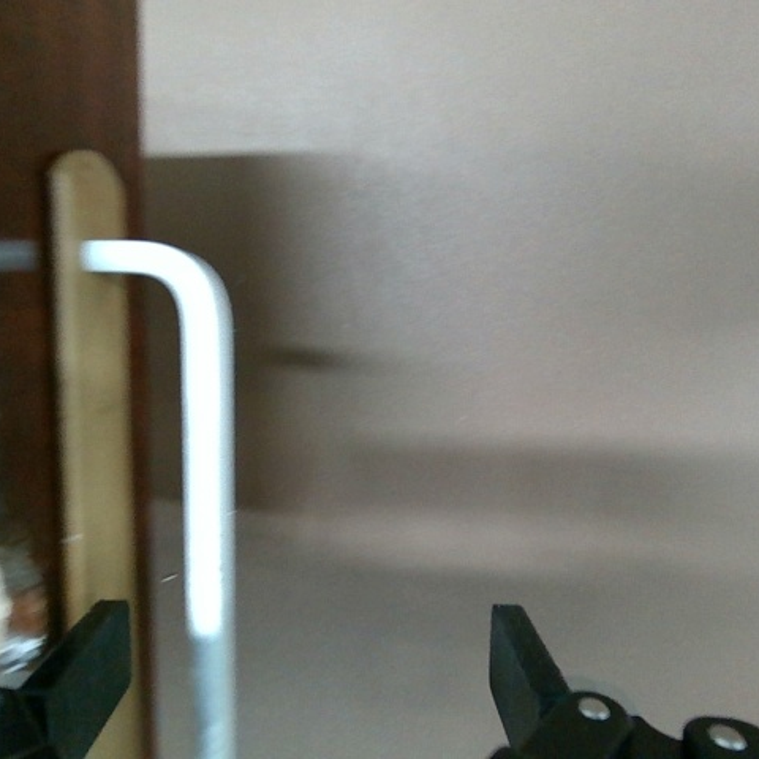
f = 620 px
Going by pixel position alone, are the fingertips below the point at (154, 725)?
No.
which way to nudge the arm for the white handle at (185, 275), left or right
Hmm, left.
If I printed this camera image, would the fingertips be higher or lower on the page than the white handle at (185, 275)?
The fingertips are lower in the camera image.
